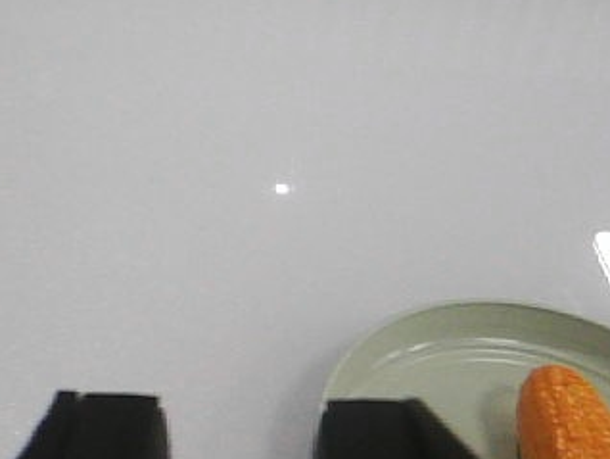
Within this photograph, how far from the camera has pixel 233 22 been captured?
725 millimetres

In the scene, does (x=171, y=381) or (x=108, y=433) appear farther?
(x=171, y=381)

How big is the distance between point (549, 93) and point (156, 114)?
0.291 m

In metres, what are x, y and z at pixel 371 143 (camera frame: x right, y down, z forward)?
(0.043, -0.057, 0.620)

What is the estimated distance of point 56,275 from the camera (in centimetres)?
48.2

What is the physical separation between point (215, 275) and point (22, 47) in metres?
0.267

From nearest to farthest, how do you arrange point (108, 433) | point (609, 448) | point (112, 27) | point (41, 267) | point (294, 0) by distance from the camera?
point (108, 433) < point (609, 448) < point (41, 267) < point (112, 27) < point (294, 0)

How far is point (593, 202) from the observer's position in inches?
23.58

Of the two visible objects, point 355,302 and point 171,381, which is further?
point 355,302

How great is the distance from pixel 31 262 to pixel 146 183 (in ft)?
0.308

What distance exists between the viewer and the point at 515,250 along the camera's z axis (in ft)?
1.810

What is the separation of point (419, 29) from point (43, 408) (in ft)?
1.528

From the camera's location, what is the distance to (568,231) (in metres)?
0.572

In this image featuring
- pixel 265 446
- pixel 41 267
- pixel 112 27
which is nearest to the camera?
pixel 265 446

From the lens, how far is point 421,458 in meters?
0.102

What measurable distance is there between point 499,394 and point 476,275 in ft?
0.316

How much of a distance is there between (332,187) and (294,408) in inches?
7.12

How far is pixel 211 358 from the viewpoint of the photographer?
0.451 metres

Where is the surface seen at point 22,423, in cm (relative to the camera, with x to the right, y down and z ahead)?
(-12.4, 8.5, 40.6)

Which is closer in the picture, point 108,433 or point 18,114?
point 108,433

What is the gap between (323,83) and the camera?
0.671 metres

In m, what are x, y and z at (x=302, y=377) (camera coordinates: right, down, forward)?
(-0.001, 0.071, 0.449)

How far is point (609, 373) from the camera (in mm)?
461
